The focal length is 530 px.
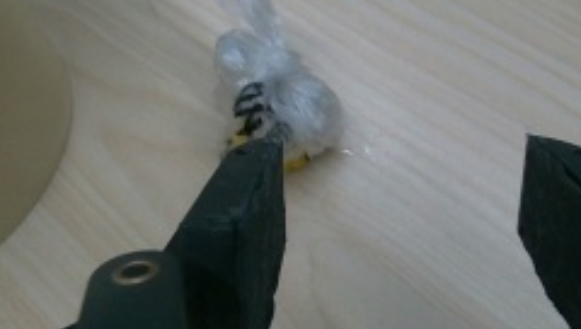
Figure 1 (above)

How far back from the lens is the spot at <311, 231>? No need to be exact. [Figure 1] 18 cm.
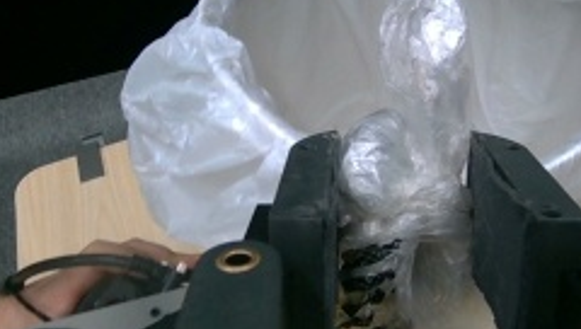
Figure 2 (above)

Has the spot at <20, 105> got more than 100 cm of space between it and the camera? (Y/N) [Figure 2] Y.
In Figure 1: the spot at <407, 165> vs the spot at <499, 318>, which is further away The spot at <407, 165>.
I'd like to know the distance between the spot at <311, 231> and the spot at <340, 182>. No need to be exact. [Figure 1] 2 cm.
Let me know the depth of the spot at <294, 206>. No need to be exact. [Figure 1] 18 cm.
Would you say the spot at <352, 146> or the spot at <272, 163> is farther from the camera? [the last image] The spot at <272, 163>.
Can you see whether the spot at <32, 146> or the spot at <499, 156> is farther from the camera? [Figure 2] The spot at <32, 146>.
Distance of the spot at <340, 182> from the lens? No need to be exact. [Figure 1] 19 cm.
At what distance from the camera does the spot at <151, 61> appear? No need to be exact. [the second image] 24 cm.
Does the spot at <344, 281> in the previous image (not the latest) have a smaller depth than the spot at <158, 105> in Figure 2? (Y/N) Y.
